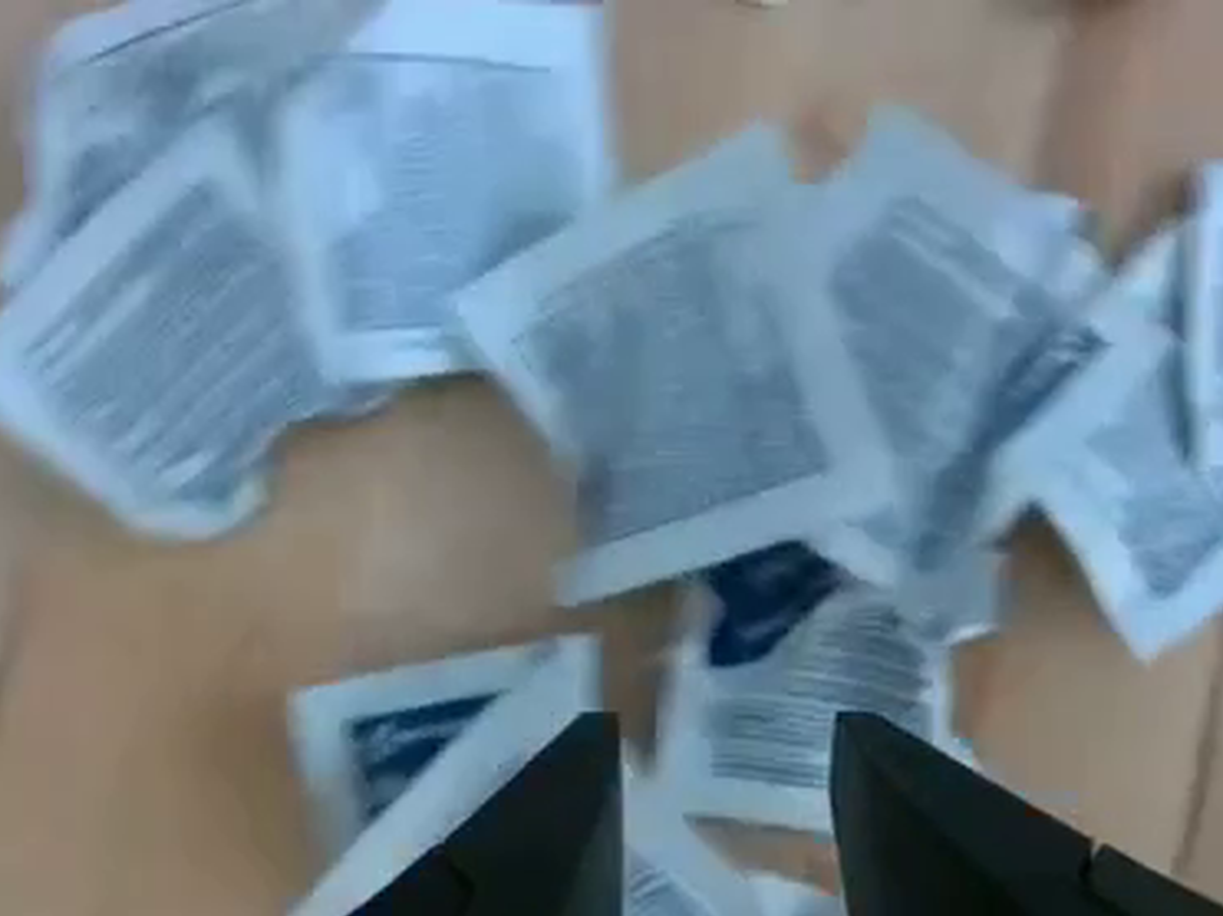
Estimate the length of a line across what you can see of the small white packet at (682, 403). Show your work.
Physical span: about 5.1 cm
Edges: (612, 205), (737, 555)
Span in the image = sqrt((737 - 612)^2 + (555 - 205)^2) = 372 px
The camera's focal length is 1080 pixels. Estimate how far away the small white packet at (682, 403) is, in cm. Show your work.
Distance = focal length * physical span / span in the image = 1080 * 5.1 / 372 = 14.8 cm
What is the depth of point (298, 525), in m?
0.157
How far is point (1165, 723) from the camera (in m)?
0.167
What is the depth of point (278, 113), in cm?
13.6
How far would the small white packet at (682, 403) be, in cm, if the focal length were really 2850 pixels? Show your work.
Distance = focal length * physical span / span in the image = 2850 * 5.1 / 372 = 39.1 cm
